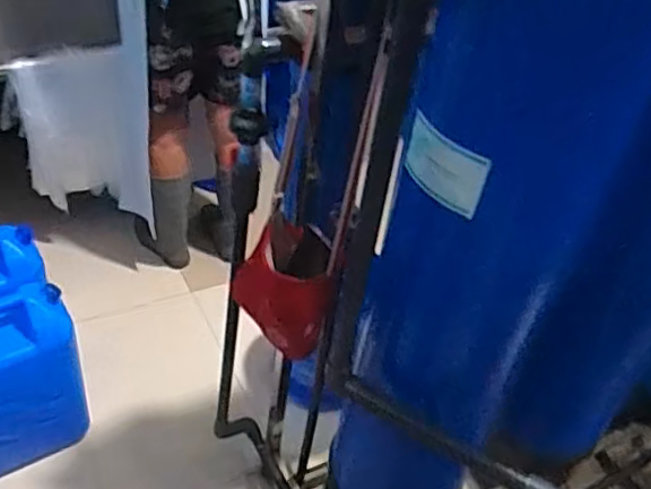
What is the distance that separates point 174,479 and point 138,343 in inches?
15.40

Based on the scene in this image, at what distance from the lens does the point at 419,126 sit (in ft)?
2.790

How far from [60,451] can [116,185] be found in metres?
0.750

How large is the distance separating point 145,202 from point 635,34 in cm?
147.0

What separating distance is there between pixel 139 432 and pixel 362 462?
22.06 inches

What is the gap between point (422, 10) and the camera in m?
0.781

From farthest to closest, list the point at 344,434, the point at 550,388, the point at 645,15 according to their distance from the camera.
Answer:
the point at 344,434
the point at 550,388
the point at 645,15

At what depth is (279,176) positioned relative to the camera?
3.354 ft

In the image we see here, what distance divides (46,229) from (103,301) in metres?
0.325

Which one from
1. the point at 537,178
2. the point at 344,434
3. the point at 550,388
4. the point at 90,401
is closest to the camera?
the point at 537,178

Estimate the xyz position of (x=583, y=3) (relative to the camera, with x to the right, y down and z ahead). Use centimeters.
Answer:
(28.4, -26.5, 75.7)

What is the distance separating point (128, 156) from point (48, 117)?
231mm

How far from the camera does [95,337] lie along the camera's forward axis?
1.774 m

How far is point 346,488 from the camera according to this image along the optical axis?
1.451 meters

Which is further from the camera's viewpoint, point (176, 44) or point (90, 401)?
point (90, 401)

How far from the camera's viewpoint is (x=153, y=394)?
1710mm

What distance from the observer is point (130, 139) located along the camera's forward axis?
184.9 cm

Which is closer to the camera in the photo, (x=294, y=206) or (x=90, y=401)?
(x=294, y=206)

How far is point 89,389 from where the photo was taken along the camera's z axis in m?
1.700

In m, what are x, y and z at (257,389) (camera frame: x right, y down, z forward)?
(-0.170, 0.361, 1.681)

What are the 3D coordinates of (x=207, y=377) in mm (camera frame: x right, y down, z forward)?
(-305, 343, 1746)

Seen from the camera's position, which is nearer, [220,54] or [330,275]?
[330,275]

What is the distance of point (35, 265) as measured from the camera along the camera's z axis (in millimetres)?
1472
